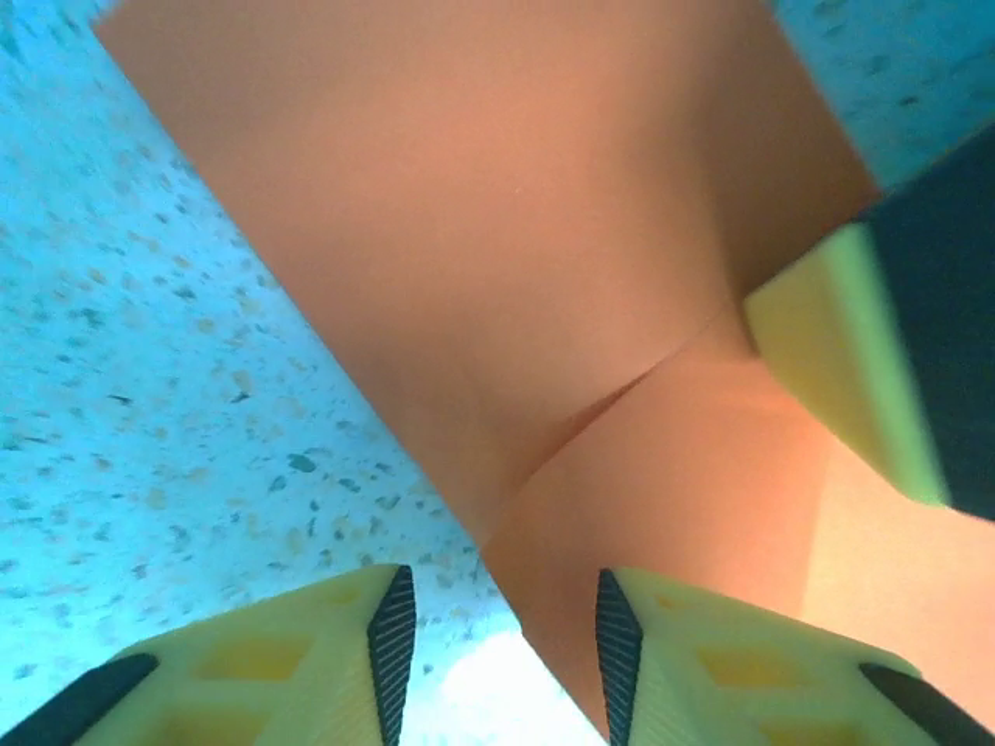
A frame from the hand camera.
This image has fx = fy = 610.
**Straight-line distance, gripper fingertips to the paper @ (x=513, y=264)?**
It measures 5.4 centimeters.

